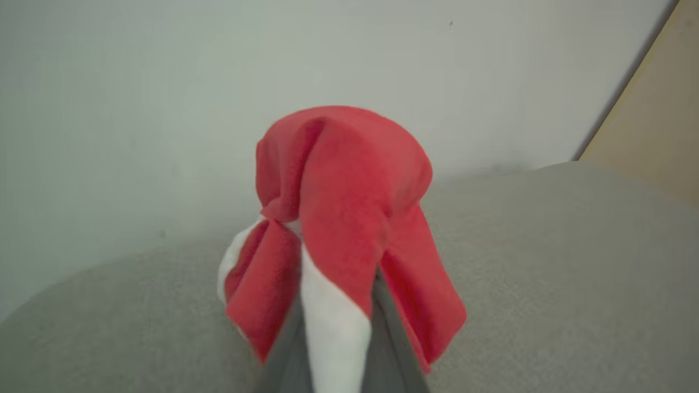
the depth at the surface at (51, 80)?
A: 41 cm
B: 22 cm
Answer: B
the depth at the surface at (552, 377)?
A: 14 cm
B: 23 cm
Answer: A
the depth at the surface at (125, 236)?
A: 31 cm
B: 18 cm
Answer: A
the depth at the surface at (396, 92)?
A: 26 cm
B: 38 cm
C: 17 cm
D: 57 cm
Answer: B
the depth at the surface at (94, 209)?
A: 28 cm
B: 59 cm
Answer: A
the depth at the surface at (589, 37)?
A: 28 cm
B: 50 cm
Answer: B
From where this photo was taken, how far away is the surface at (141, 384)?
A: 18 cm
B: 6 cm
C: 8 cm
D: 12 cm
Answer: D
